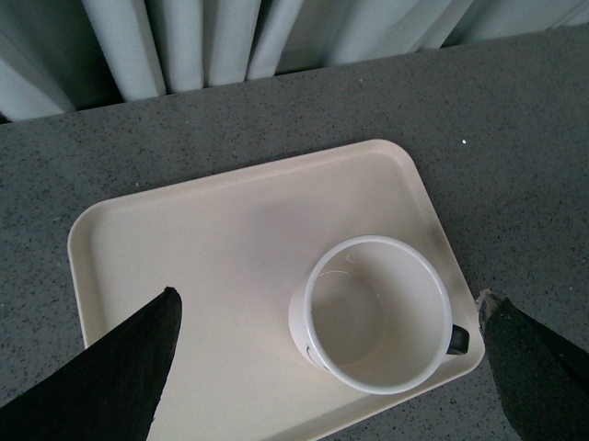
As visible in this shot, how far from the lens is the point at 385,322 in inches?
11.90

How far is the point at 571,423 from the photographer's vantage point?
7.1 cm

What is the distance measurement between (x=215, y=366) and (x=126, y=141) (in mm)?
206

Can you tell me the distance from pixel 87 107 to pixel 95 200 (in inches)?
4.14

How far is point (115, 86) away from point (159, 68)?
49 millimetres

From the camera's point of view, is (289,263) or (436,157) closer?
(289,263)

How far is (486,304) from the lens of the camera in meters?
0.098

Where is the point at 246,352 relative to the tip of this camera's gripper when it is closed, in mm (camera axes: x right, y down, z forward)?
(-45, 76, 180)

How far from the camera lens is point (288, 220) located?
322mm

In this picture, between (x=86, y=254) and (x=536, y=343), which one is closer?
(x=536, y=343)

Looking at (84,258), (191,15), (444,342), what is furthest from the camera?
(84,258)

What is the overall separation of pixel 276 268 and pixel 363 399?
0.122 meters

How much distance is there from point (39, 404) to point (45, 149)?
31.4cm

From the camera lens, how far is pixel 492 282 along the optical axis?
34.0 centimetres

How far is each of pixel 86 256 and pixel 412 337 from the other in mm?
253

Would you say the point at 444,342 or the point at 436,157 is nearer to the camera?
the point at 444,342

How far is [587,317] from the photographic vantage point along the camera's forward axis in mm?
345

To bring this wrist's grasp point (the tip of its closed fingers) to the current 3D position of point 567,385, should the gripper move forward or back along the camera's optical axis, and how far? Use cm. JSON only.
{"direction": "back", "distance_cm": 3.0}

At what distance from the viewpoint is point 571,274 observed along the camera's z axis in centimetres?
35.7

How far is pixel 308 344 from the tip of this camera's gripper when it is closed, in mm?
127

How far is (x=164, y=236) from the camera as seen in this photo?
0.985ft

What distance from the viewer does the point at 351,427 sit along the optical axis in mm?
278

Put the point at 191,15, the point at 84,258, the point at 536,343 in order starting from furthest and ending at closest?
the point at 84,258, the point at 191,15, the point at 536,343

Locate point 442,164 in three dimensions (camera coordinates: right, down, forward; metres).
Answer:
(0.151, -0.062, 0.373)

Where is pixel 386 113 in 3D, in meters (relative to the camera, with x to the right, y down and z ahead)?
(0.097, -0.118, 0.382)

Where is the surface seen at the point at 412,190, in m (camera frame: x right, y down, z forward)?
(0.115, -0.034, 0.354)

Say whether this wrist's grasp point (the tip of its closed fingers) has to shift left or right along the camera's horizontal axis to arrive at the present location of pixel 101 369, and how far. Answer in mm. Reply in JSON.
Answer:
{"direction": "left", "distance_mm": 45}
